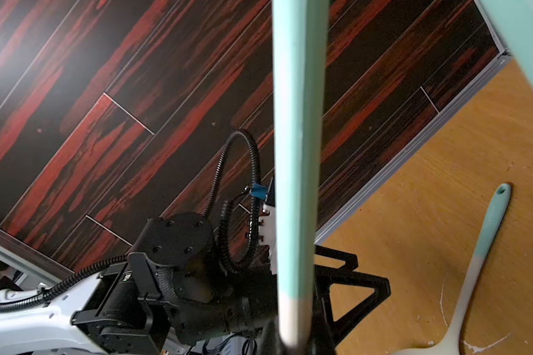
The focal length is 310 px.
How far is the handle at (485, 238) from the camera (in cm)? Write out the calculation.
Physical size ≈ 20.7 cm
Edges: (449, 339), (506, 183)
Size in the image = √((506 - 449)² + (339 - 183)²) = 166 px
Depth = focal length · physical size / size in the image = 310 · 20.7 / 166 = 38.7 cm
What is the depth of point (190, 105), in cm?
60.4
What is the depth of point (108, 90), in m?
0.572
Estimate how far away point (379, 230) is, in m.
0.551
